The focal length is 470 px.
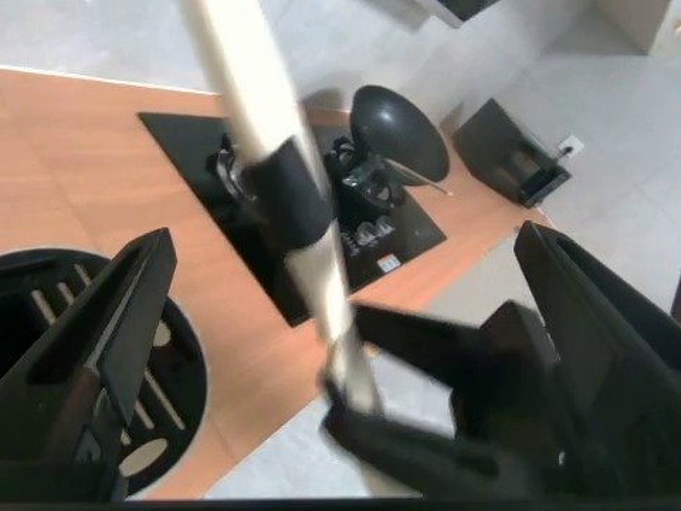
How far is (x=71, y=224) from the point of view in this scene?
0.490 m

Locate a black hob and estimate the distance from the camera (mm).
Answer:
(180, 135), 738 mm

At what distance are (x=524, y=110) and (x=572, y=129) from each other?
0.533ft

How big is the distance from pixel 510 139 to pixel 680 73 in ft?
1.518

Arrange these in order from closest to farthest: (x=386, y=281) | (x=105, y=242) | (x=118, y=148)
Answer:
(x=105, y=242)
(x=118, y=148)
(x=386, y=281)

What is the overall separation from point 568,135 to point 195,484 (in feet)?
4.958

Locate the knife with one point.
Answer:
(244, 85)

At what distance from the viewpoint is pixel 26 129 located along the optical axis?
1.731ft

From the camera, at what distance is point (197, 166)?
0.717 m

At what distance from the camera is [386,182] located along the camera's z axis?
2.997 ft

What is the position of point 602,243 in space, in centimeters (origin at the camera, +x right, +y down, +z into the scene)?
(82.4, -3.8, 149.0)

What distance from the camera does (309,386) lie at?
593 mm

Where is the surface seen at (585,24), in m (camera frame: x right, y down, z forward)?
(0.750, -0.709, 1.449)

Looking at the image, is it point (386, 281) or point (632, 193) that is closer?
point (386, 281)

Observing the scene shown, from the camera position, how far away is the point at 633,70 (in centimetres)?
138.7

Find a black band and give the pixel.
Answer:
(285, 192)

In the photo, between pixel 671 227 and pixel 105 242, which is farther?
pixel 671 227

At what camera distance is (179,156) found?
2.298 ft

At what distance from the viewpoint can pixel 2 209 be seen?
1.450ft

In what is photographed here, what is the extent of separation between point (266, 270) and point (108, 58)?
0.403 metres
